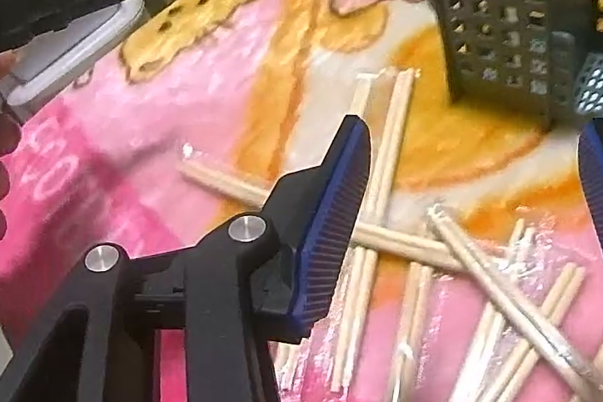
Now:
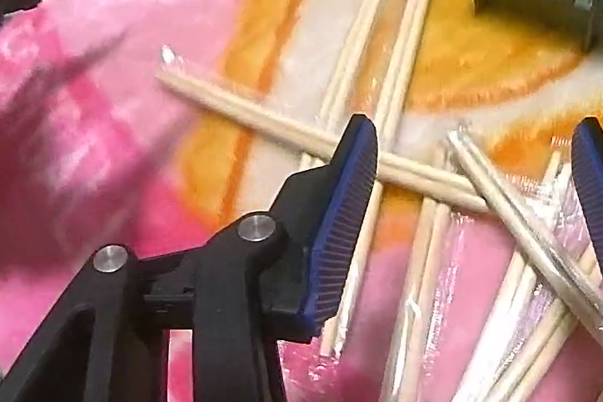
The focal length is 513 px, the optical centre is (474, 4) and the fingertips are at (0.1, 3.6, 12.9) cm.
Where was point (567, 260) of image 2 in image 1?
[530, 307]
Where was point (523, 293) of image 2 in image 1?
[494, 334]
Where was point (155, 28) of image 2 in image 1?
[172, 127]
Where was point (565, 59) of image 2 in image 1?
[528, 139]
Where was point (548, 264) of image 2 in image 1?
[514, 311]
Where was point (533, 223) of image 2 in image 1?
[500, 278]
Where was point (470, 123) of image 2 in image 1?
[446, 199]
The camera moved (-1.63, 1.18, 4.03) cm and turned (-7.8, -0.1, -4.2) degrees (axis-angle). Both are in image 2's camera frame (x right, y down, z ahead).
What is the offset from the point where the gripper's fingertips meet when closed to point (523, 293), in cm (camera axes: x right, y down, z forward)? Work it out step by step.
In image 1: (494, 334)
Lens distortion: too large to triangulate
Depth by eye: about 14.9 cm
Right of the camera: about 1.6 cm
Down from the camera: about 9.5 cm
Offset = (right, down, depth) - fingertips = (1.6, 9.5, 14.9) - (0.1, 3.6, 12.9) = (1.5, 5.9, 2.0) cm
Is that point where the fingertips would close? no
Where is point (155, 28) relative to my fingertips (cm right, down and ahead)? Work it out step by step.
In image 1: (172, 127)
Lens distortion: too large to triangulate
Depth by eye: about 26.0 cm
Right of the camera: about -18.8 cm
Down from the camera: about 1.4 cm
Offset = (right, down, depth) - fingertips = (-18.8, 1.4, 26.0) - (0.1, 3.6, 12.9) = (-18.9, -2.2, 13.1) cm
Is that point where the fingertips would close? no
